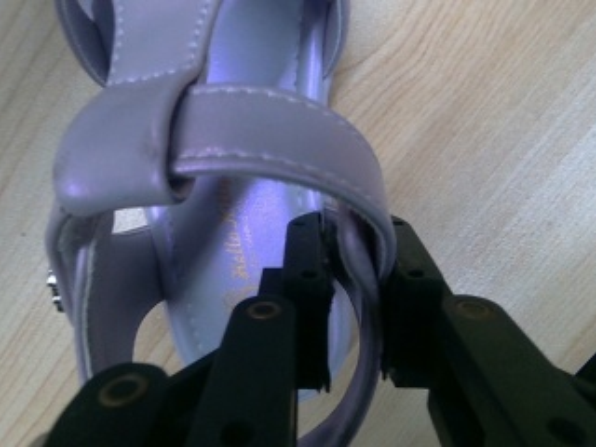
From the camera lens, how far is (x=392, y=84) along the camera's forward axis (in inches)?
4.72

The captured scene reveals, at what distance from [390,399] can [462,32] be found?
0.121 m

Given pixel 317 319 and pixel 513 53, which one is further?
pixel 513 53

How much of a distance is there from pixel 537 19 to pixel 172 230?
0.394 feet

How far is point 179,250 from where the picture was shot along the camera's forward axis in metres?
0.110

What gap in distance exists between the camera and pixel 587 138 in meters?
0.122

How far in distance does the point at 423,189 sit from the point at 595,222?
0.057 m

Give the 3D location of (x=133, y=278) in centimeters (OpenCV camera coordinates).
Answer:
(-3.9, 1.3, 9.7)

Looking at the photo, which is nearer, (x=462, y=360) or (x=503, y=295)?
(x=462, y=360)

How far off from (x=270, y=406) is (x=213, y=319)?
0.070m

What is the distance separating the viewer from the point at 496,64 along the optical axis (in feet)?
0.388

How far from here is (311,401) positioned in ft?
0.435

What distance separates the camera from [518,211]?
12.7 cm

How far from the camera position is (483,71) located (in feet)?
0.389

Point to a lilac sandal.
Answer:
(216, 177)

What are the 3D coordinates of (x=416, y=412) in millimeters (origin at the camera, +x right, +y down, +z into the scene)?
(42, 67, 142)

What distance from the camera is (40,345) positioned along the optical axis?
0.139 m

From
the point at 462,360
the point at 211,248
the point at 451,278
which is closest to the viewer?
the point at 462,360
